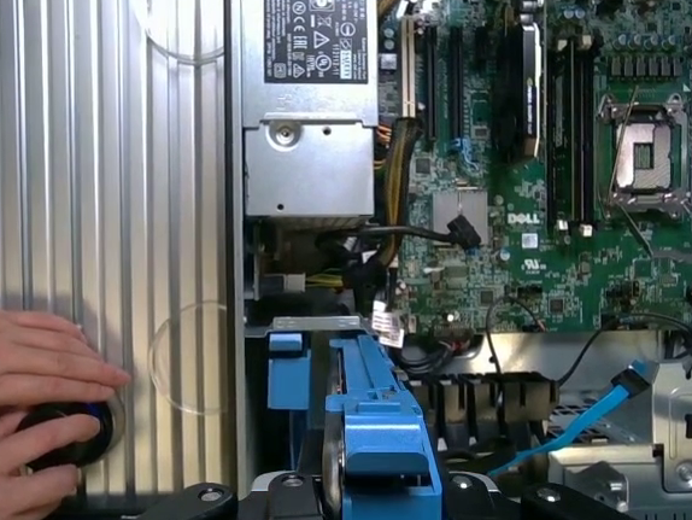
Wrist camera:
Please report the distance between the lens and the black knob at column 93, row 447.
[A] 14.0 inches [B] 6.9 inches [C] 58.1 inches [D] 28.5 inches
[A]
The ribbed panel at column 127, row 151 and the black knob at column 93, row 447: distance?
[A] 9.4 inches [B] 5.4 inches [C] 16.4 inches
[A]
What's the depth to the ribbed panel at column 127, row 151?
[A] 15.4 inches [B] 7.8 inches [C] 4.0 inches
[A]
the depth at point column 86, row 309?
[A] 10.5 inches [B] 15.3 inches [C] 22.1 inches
[B]
